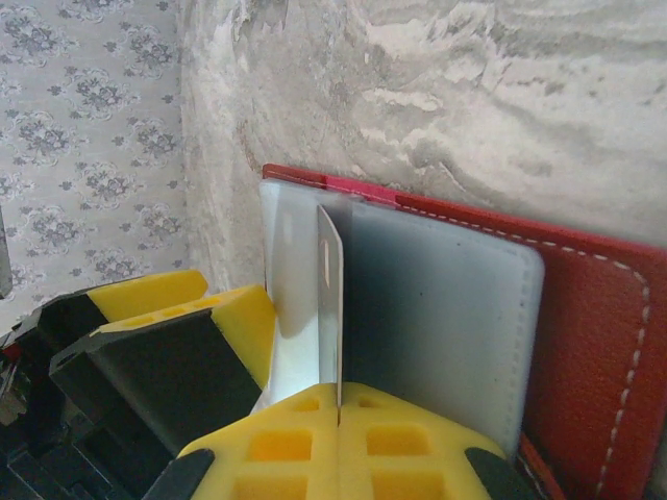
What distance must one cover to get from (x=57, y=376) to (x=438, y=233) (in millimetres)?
112

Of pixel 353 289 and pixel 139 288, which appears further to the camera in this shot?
pixel 139 288

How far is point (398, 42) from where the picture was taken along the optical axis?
9.7 centimetres

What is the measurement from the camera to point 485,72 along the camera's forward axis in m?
0.074

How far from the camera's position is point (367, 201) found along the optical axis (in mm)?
106

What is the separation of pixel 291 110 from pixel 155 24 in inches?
19.01

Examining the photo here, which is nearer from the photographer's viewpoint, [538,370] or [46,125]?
[538,370]

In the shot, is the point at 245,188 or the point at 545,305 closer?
the point at 545,305

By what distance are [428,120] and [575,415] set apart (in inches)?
2.48

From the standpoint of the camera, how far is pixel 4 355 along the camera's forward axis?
0.536 feet

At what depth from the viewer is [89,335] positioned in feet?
0.428

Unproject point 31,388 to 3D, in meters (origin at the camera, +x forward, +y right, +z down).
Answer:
(0.149, -0.112, 0.051)

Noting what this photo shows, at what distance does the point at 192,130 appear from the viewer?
0.431 metres

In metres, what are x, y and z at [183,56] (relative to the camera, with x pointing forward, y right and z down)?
(0.450, -0.168, -0.216)

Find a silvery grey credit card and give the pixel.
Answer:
(330, 298)

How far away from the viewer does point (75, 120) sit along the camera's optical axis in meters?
0.511

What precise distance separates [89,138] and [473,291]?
1.923ft

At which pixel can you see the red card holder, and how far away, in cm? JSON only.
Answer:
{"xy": [594, 343], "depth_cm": 5.8}

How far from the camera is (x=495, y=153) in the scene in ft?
0.242
